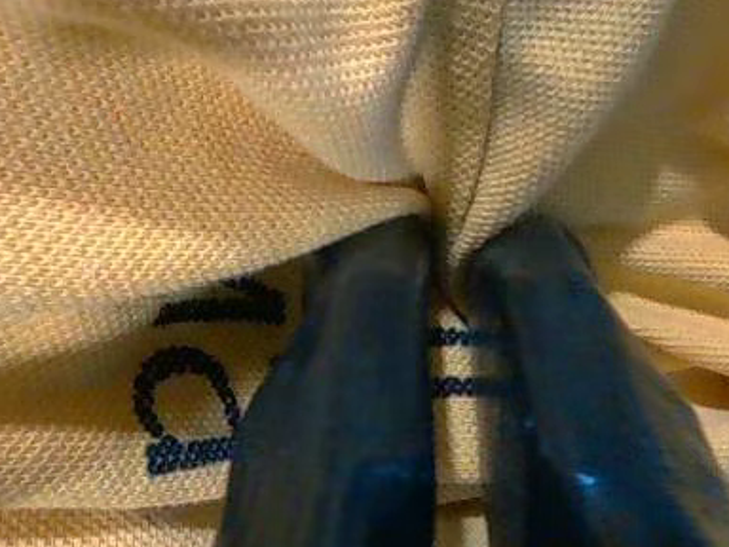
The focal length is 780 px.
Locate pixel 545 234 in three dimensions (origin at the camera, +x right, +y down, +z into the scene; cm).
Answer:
(1.9, -0.4, 8.0)

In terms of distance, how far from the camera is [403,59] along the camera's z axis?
2.58 inches

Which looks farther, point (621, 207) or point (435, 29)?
point (621, 207)

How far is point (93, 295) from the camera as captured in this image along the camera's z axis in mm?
68

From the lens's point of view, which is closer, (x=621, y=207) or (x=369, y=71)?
(x=369, y=71)

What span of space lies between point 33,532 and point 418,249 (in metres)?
0.05

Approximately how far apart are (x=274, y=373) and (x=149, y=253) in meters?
0.01

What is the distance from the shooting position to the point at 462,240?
82 millimetres

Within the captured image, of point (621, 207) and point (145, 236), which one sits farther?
point (621, 207)

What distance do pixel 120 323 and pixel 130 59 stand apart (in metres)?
0.03

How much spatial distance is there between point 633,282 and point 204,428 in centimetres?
5.7

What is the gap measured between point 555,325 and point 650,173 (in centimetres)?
3.8

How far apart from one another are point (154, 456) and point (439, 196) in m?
0.04

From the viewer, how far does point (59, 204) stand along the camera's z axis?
0.07 metres

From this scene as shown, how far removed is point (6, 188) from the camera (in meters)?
0.06

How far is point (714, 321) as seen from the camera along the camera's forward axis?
102mm

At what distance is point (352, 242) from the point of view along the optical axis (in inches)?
3.06

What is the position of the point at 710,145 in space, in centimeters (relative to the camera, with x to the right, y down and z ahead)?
(4.4, -1.6, 9.5)

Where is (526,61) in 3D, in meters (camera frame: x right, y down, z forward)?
(0.015, -0.020, 0.071)

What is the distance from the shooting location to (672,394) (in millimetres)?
69

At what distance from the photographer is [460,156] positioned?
0.08 m
